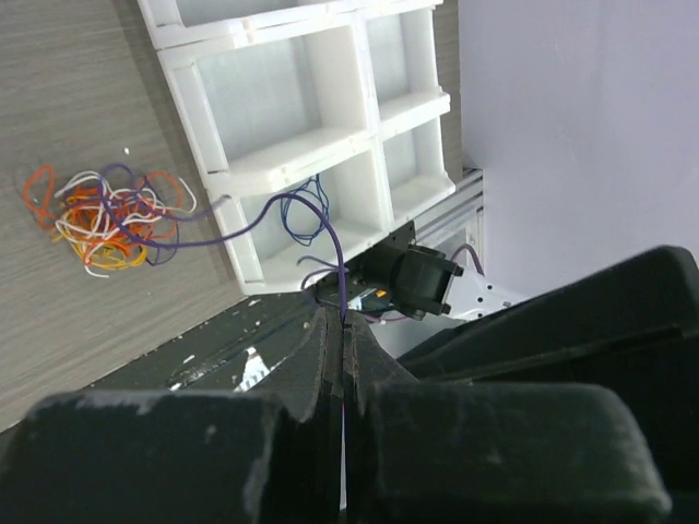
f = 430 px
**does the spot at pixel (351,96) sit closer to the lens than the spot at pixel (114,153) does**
No.

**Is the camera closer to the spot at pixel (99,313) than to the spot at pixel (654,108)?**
Yes.

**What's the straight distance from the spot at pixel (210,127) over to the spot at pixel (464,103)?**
About 51.9 centimeters.

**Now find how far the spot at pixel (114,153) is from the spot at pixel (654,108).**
About 64.1 centimeters.

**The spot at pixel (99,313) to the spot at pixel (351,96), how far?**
About 32.5 centimeters.

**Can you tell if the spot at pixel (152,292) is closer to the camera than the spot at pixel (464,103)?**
Yes.

